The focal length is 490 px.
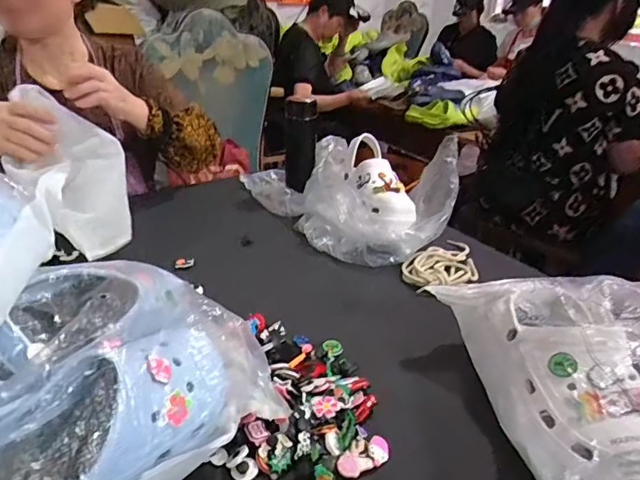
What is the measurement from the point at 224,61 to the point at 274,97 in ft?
2.68

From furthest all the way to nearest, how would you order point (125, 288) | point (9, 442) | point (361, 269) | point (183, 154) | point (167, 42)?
point (167, 42) → point (183, 154) → point (361, 269) → point (125, 288) → point (9, 442)

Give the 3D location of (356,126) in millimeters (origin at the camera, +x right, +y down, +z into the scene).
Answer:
(150, -471, 2025)

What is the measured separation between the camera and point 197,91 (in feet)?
4.77

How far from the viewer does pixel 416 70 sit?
2626mm

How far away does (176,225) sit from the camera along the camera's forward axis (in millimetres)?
961

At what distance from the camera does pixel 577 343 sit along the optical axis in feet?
1.51

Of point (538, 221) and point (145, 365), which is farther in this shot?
point (538, 221)

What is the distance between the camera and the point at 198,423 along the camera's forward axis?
405 millimetres

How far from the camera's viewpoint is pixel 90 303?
38.7 cm

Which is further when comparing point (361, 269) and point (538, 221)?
point (538, 221)

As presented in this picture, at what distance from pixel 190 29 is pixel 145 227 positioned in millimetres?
702

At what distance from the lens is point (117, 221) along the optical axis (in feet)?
2.48

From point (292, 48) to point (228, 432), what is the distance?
200.8 cm

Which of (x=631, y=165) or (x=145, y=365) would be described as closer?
(x=145, y=365)

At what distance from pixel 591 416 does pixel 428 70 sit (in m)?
2.43

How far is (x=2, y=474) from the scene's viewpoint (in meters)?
0.29

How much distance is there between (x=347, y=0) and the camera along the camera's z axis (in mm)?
2103

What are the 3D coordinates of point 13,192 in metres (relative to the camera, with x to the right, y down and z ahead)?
(-0.246, -0.038, 0.392)

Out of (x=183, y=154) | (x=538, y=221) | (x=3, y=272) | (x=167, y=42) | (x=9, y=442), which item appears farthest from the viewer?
(x=538, y=221)

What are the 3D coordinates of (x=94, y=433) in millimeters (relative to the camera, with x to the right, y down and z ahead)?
(-152, 131, 330)

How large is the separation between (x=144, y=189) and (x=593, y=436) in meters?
0.97

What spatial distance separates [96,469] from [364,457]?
9.21 inches
